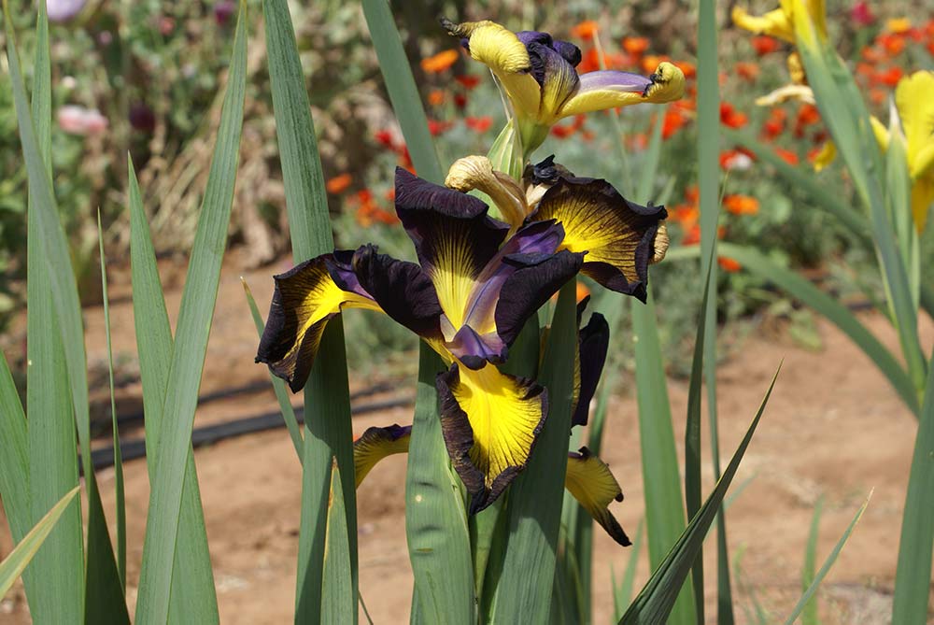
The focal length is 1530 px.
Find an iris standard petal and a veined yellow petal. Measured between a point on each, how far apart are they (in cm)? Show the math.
Iris standard petal: at (448, 238), depth ≈ 43.9 cm
Veined yellow petal: at (488, 426), depth ≈ 42.9 cm
Offset across the image ≈ 5.4 cm
Depth offset = 43.9 - 42.9 = 1.0 cm
Straight-line distance = √(offset across the image² + depth offset²) = √(5.4² + 1.0²) = 5.5 cm
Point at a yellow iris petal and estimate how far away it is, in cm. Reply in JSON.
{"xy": [303, 319], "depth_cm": 44.3}
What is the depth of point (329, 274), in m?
0.444
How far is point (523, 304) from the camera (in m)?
0.422
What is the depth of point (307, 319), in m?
0.443
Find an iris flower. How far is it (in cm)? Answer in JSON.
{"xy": [470, 302], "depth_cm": 44.5}
